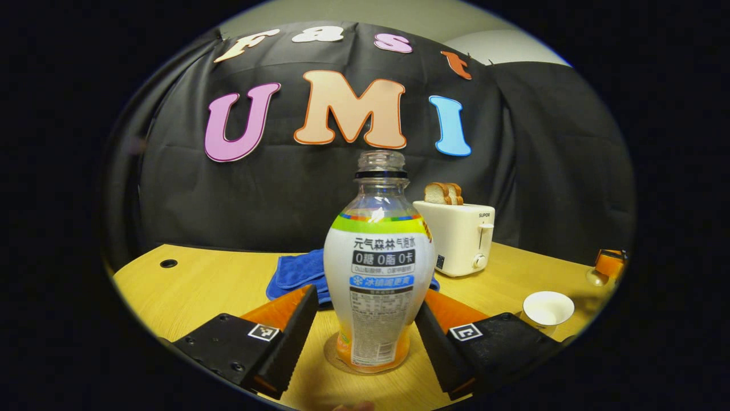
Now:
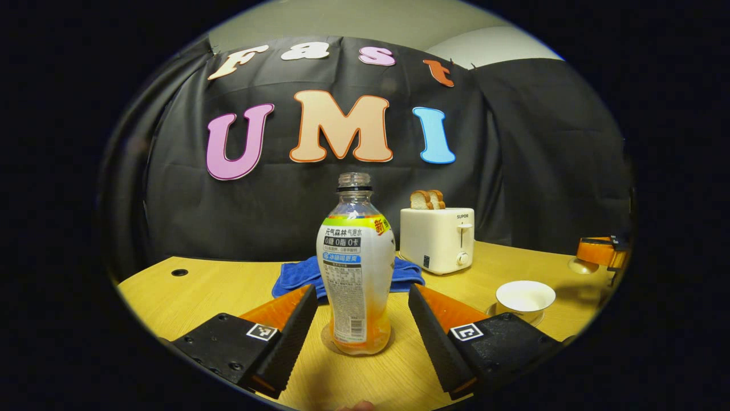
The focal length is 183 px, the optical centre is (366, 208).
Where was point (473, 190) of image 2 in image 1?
[486, 187]
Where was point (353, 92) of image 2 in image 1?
[367, 75]
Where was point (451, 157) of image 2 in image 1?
[467, 150]
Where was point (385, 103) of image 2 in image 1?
[401, 88]
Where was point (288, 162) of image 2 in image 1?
[292, 144]
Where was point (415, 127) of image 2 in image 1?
[431, 116]
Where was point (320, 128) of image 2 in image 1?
[330, 109]
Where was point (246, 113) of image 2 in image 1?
[250, 92]
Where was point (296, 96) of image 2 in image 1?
[306, 75]
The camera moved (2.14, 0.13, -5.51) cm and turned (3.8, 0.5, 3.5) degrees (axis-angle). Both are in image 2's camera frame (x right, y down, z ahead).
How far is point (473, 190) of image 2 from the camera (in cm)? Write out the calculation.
Same point in image 1: (486, 187)
Lens distortion: too large to triangulate
Depth ≈ 79.7 cm
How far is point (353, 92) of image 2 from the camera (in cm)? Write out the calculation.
Same point in image 1: (367, 75)
Lens distortion: too large to triangulate
Depth ≈ 65.8 cm
